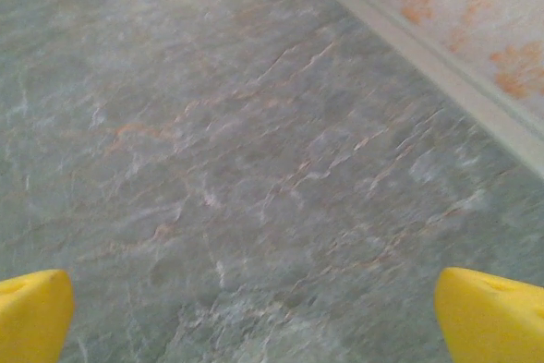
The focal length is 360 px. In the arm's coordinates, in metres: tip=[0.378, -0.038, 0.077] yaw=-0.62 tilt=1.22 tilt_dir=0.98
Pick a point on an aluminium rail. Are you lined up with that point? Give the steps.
Aluminium rail: at (433, 61)
Going straight down, the gripper lands at: (264, 354)
Gap right in the picture ~ 0.145 m
Gap up in the picture ~ 0.220 m
Picture right, in the arm's axes = (cos(yaw), sin(yaw)) = (cos(-0.62), sin(-0.62)) = (0.814, -0.581)
Picture up, in the arm's axes = (-sin(yaw), cos(yaw)) = (0.581, 0.814)
Move = gap right * picture right + gap up * picture up = 0.145 * (0.814, -0.581) + 0.220 * (0.581, 0.814) = (0.246, 0.095) m
Goal = tip + move = (0.378, -0.038) + (0.246, 0.095) = (0.624, 0.057) m
Length of the move = sqrt(0.246**2 + 0.095**2) = 0.264 m
Lined up (within 0.02 m)? 0.264 >= 0.02, so no
